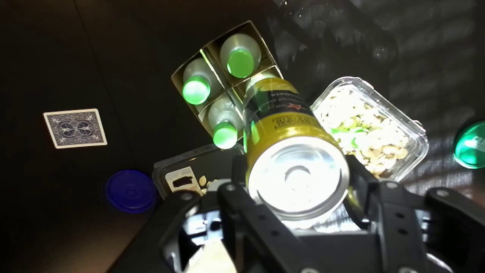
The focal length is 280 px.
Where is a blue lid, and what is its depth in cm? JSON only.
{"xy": [130, 191], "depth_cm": 50.9}
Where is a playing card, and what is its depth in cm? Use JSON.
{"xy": [76, 127], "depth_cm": 46.8}
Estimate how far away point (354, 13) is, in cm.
40.1
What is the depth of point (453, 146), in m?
0.470
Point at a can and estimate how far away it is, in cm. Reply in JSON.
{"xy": [286, 121], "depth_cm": 16.2}
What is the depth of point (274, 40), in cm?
41.5
